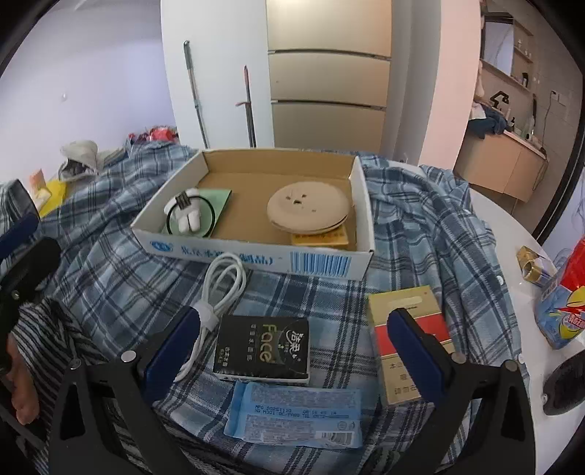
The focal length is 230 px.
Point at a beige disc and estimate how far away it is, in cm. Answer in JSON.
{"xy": [306, 208], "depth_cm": 21.3}
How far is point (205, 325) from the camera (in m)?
0.155
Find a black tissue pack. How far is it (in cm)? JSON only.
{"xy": [263, 346], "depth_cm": 13.8}
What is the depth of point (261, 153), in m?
0.310
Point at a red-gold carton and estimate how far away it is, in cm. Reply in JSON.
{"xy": [398, 299], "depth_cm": 15.6}
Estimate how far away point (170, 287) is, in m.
0.195
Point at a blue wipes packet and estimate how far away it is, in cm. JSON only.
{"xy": [293, 413], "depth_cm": 10.3}
